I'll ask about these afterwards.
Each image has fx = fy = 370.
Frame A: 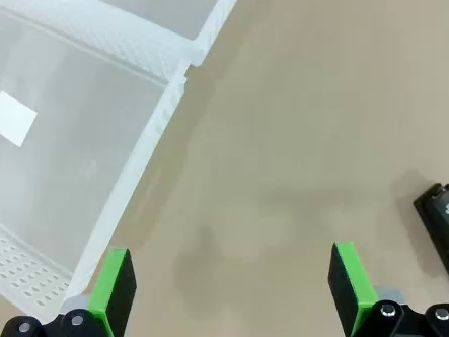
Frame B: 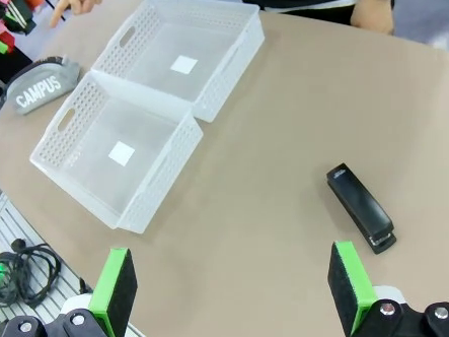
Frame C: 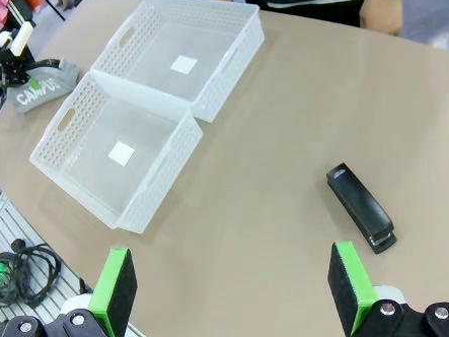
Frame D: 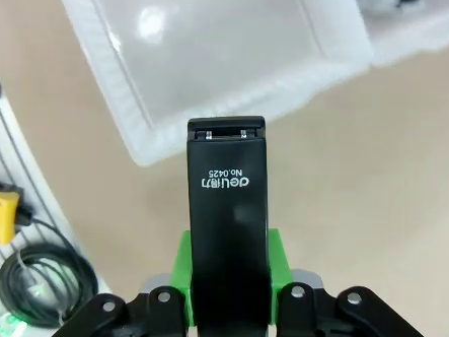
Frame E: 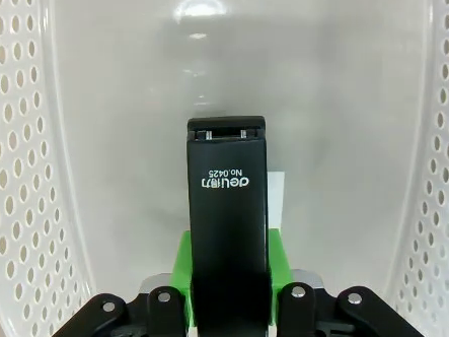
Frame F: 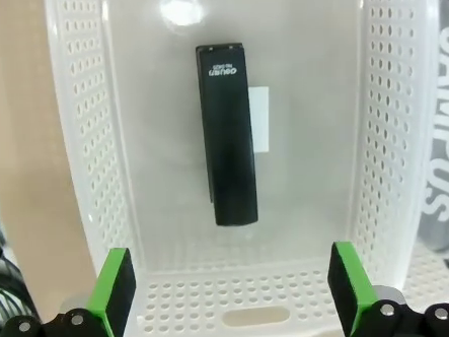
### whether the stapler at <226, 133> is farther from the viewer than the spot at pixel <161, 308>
No

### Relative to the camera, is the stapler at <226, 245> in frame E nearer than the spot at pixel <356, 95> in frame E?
Yes

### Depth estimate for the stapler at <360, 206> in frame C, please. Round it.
Roughly 41 centimetres from the viewpoint.

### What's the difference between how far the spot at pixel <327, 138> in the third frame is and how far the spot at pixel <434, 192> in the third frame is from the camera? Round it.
by 9 centimetres

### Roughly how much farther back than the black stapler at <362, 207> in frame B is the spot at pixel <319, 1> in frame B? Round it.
My estimate is 29 centimetres.

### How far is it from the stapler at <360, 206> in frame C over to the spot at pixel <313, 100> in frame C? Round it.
Close to 21 centimetres.

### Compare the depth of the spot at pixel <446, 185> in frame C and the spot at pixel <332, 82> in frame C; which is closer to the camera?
It looks like the spot at pixel <446, 185> in frame C is nearer.

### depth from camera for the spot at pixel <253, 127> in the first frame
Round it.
I'd estimate 30 centimetres.

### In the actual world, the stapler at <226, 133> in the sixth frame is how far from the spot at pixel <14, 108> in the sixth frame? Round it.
They're about 17 centimetres apart.

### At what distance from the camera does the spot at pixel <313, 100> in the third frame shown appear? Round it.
It's about 55 centimetres away.

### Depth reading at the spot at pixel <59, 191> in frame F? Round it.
Maybe 29 centimetres.

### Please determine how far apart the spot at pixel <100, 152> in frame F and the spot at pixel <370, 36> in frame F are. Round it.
About 21 centimetres apart.

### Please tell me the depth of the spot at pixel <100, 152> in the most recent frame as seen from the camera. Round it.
The camera is 23 centimetres from the spot at pixel <100, 152> in the most recent frame.

